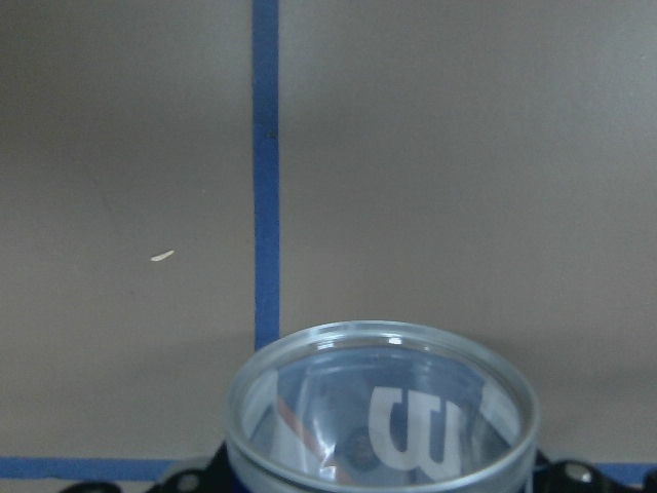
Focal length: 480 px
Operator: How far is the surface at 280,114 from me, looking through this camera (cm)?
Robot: about 19.3 cm
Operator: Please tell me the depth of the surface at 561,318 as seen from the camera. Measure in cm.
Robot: about 20.8 cm
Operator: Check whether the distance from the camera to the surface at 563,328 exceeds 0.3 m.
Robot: no
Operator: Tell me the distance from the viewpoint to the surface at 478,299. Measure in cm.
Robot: about 20.5 cm
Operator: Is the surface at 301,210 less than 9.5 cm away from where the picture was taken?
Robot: no
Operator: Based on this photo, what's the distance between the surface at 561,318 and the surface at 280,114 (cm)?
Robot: about 14.8 cm
